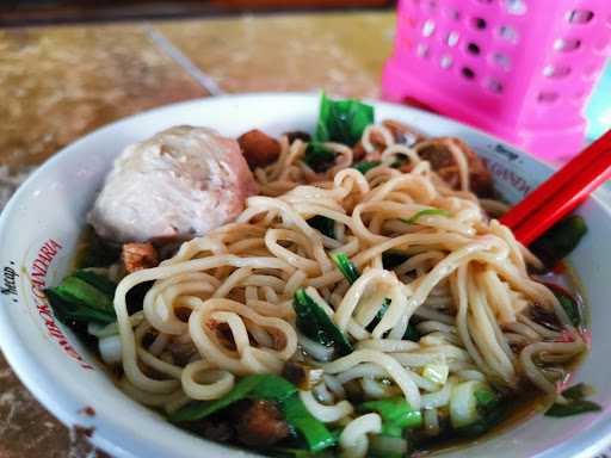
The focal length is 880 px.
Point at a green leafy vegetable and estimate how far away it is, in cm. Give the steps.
Position in the image: (267, 394)
Edges: (170, 415), (332, 434)
Apparent size = √((332 − 170)² + (434 − 415)²) = 163 px
True size ≈ 4.4 cm
Distance = focal length × true size / apparent size = 880 × 4.4 / 163 = 23.8 cm
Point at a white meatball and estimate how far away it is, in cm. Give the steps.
Position in the image: (173, 187)
Edges: (88, 217), (245, 161)
Apparent size = √((245 − 88)² + (217 − 161)²) = 167 px
True size ≈ 5.3 cm
Distance = focal length × true size / apparent size = 880 × 5.3 / 167 = 27.9 cm
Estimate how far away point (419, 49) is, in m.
0.371
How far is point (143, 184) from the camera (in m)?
0.276
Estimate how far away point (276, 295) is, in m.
0.269
